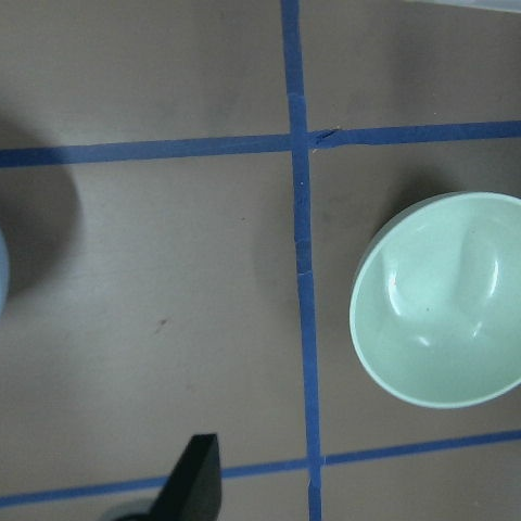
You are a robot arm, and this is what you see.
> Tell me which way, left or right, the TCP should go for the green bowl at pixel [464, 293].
Right
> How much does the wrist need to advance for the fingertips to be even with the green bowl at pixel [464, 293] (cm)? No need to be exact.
Approximately 18 cm
